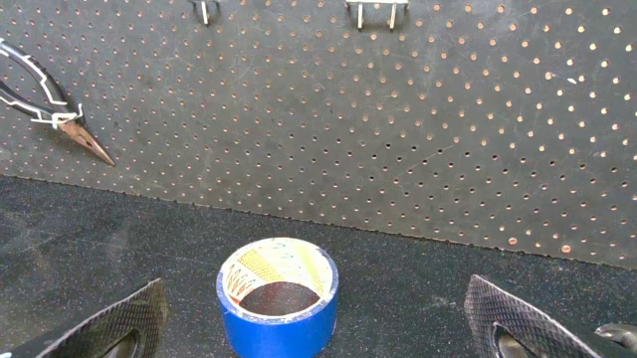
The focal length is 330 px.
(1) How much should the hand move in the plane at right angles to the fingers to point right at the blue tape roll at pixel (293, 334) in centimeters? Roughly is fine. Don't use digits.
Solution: Two centimetres to the left, twelve centimetres down
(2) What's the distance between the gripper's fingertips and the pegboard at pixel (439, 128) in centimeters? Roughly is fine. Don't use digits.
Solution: Twenty-six centimetres
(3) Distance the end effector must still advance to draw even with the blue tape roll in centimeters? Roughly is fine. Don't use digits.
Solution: Seven centimetres
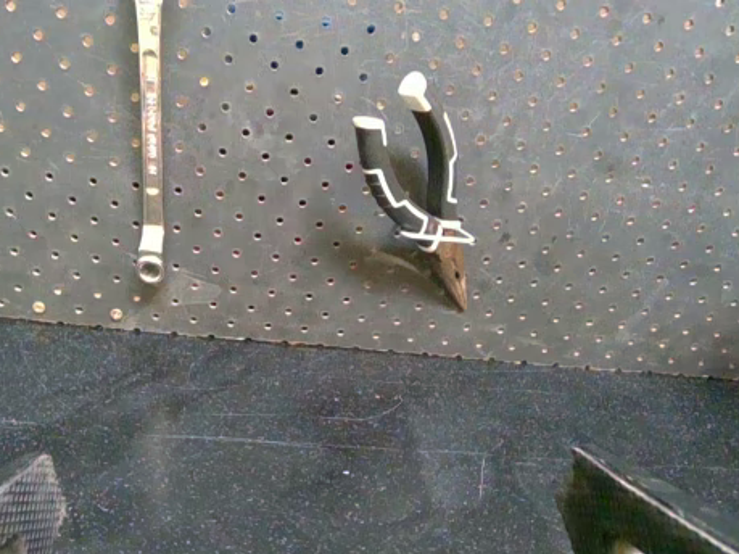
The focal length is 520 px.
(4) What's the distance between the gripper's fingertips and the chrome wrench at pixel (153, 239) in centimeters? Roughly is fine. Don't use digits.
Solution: Twenty-six centimetres
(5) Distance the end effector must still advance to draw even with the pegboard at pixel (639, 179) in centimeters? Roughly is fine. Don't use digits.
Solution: Twenty-seven centimetres
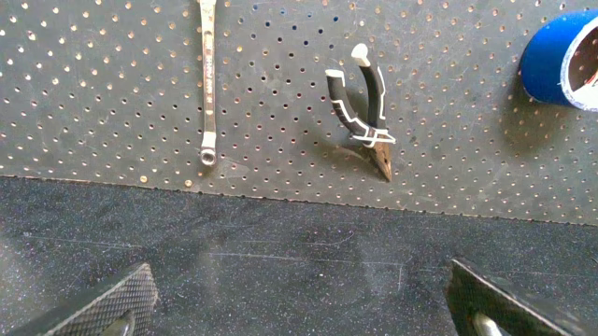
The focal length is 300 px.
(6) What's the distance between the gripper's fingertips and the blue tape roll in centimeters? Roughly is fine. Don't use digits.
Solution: Thirty-four centimetres
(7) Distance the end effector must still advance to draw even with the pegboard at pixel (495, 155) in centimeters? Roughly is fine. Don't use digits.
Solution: Twenty-seven centimetres
